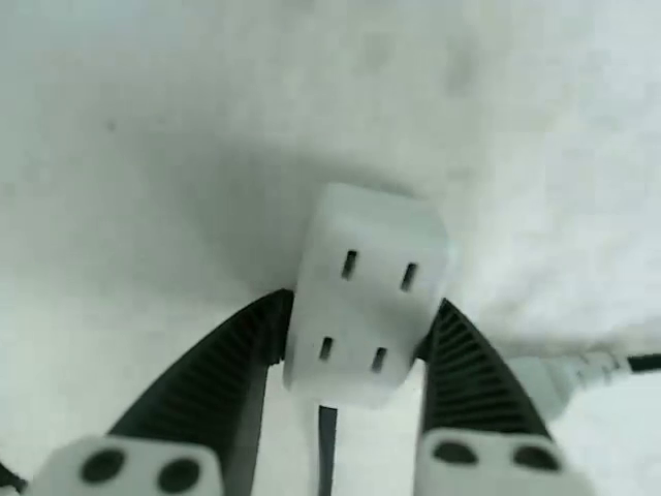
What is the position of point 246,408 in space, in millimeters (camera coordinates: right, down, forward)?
(-19, 32, 92)

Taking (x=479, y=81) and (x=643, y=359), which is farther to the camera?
(x=643, y=359)

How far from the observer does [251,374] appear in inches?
3.91

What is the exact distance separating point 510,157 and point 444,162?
15 mm

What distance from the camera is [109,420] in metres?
0.141

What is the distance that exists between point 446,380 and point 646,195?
0.211 feet

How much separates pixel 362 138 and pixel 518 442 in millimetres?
66

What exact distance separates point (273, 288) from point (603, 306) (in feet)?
0.285

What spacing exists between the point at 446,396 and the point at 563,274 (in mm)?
50

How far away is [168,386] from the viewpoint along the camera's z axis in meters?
0.090

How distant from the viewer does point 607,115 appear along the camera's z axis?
0.100m

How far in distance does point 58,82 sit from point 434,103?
0.078 m

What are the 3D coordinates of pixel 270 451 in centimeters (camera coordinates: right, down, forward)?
(-2.2, 6.4, 14.8)

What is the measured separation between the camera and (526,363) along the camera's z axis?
0.425 ft

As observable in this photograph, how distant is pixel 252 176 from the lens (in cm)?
10.5

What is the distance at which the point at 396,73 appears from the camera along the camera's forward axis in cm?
9.6

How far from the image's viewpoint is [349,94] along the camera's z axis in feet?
0.320

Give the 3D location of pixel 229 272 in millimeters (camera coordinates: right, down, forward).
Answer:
(-28, 6, 117)

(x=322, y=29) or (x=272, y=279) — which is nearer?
(x=322, y=29)

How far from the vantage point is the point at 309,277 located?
0.343 feet

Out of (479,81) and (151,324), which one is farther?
(151,324)
